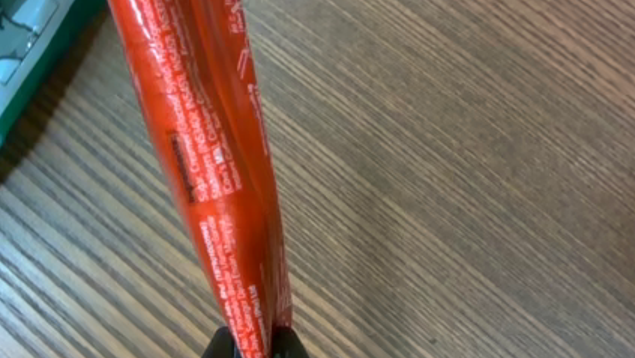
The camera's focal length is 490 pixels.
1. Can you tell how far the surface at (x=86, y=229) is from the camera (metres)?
Looks like 0.191 metres.
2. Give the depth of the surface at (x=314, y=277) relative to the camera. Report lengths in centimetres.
Its depth is about 19.3 centimetres.
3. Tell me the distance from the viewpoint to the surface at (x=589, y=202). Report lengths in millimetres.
Around 198 millimetres.
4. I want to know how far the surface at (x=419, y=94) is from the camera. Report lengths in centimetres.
Looks like 19.9 centimetres.
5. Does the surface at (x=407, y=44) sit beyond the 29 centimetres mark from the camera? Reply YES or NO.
NO
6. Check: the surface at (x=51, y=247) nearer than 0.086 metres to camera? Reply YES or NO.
NO
